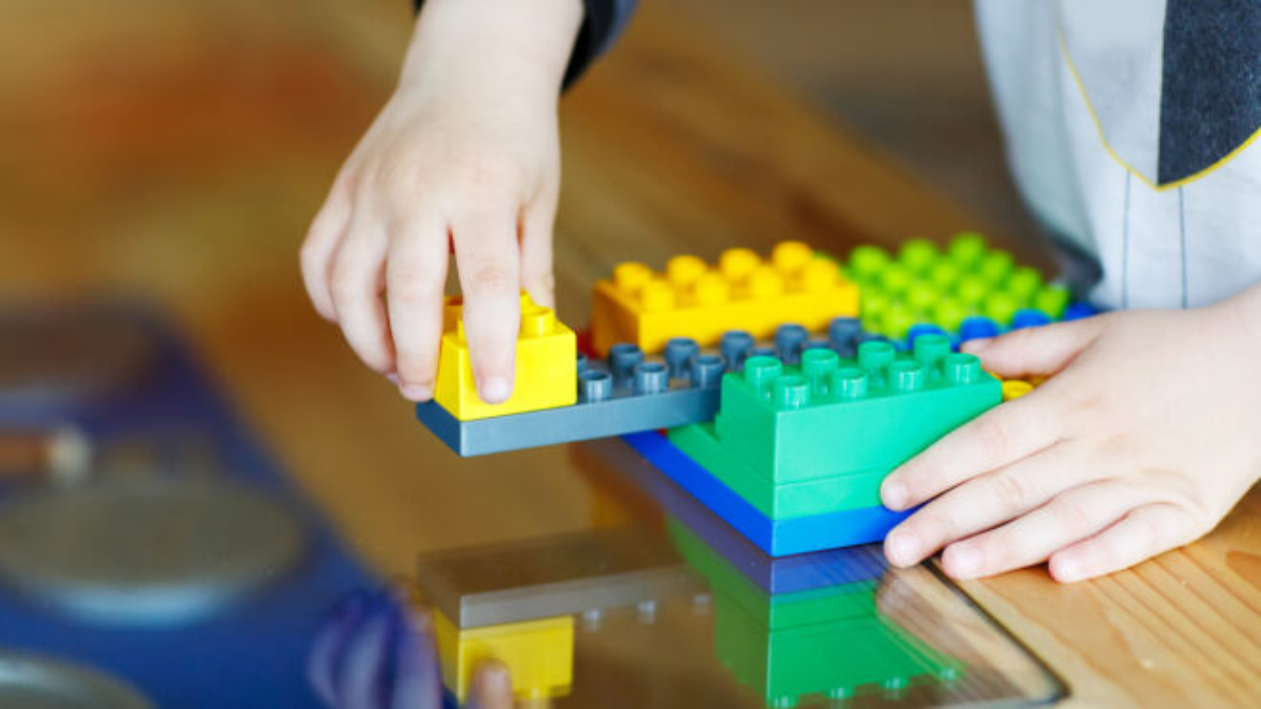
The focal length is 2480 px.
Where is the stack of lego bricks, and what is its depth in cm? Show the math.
Pixel: (767, 377)
Endpoints: (417, 411), (1088, 314)
Span in pixels = √((1088 − 417)² + (411 − 314)²) = 678 px
Real span ≈ 16.0 cm
Depth = focal length × real span / span in pixels = 2480 × 16.0 / 678 = 58.5 cm
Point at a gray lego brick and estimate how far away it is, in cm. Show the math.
Pixel: (631, 394)
Endpoints: (444, 440), (856, 329)
Span in pixels = √((856 − 444)² + (440 − 329)²) = 427 px
Real span ≈ 10.0 cm
Depth = focal length × real span / span in pixels = 2480 × 10.0 / 427 = 58.1 cm
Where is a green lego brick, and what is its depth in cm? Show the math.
Pixel: (849, 408)
Endpoints: (715, 430), (998, 385)
Span in pixels = √((998 − 715)² + (430 − 385)²) = 287 px
Real span ≈ 6.5 cm
Depth = focal length × real span / span in pixels = 2480 × 6.5 / 287 = 56.2 cm
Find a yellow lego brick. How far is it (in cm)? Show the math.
Pixel: (719, 297)
Endpoints: (593, 312), (853, 283)
Span in pixels = √((853 − 593)² + (312 − 283)²) = 262 px
Real span ≈ 6.7 cm
Depth = focal length × real span / span in pixels = 2480 × 6.7 / 262 = 63.4 cm
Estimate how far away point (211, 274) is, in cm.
71.9
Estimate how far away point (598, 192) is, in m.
0.78
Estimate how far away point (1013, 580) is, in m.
0.55
